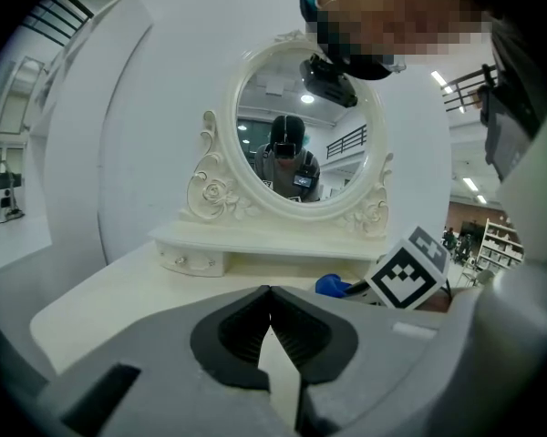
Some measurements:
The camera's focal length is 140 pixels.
[request] I wonder if pixel [342, 304] is further away from the camera than pixel [168, 269]. Reply YES or NO.
[reply] NO
[request] Pixel [308, 307] is how far from the camera? I need it in millimetres.
[reply] Estimated at 70 mm.
[request] Kindly provide the distance between pixel [302, 278] and pixel [215, 160]. I need it in millimetres.
[reply] ~391 mm
[request] Give an estimate of the distance between pixel [168, 269] and pixel [308, 307]. I need it in millimetres.
[reply] I'd say 353 mm.
[request] Judging from the image, how far is pixel [342, 304] from pixel [159, 305]? I need it in millimetres.
[reply] Around 284 mm.
